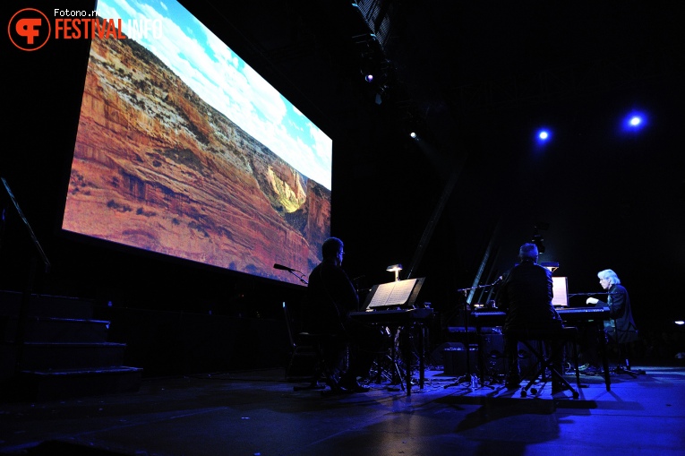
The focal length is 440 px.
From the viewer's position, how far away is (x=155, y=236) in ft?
14.5

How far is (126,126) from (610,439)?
4374 millimetres

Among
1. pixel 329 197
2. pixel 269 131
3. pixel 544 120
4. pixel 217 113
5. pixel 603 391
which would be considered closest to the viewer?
pixel 603 391

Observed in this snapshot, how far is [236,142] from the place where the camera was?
5633 mm

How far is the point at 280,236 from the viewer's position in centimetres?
636

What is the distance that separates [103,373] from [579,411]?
3407mm

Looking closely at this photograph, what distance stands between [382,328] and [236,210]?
2364 mm

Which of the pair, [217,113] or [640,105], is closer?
[217,113]

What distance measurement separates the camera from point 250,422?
228cm

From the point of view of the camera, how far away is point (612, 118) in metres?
9.36

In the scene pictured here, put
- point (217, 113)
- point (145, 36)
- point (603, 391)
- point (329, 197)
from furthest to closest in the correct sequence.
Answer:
point (329, 197) > point (217, 113) > point (145, 36) > point (603, 391)

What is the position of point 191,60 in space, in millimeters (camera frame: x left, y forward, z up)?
(1744, 5062, 1930)

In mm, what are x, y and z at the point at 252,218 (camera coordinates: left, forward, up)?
(1185, 5754, 129)

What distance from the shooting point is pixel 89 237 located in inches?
151

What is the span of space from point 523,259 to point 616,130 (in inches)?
295

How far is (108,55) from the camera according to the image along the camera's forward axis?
4.07 meters

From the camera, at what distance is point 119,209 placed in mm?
4074

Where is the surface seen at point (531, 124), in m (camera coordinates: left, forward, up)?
(-4.15, 9.65, 2.26)

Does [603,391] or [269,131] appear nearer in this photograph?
[603,391]

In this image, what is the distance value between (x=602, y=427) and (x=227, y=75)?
532 cm

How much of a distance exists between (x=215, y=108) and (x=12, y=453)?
436 cm

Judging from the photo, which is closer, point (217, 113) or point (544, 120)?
point (217, 113)

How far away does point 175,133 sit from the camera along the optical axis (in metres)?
4.74
